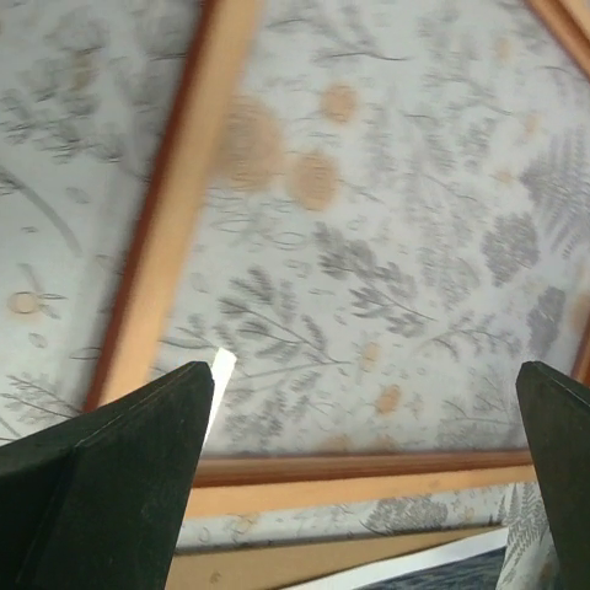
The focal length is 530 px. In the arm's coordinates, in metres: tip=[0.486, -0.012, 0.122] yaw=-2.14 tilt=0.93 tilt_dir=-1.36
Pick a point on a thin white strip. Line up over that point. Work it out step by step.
Thin white strip: pixel (461, 550)
Where the gripper would land: (196, 294)
Error right in the picture ≈ 0.193 m
Error up in the picture ≈ -0.242 m
Picture right, in the arm's axes = (cos(yaw), sin(yaw)) = (cos(-2.14), sin(-2.14)) = (-0.539, -0.842)
Picture up, in the arm's axes = (-sin(yaw), cos(yaw)) = (0.842, -0.539)
Move = error right × picture right + error up × picture up = 0.193 × (-0.539, -0.842) + (-0.242) × (0.842, -0.539) = (-0.308, -0.032) m
Goal = tip + move = (0.486, -0.012) + (-0.308, -0.032) = (0.178, -0.044) m
Length of the move = √((-0.308)² + (-0.032)²) = 0.310 m
Lined up before the move (within 0.02 m)? 0.310 ≥ 0.02, so no
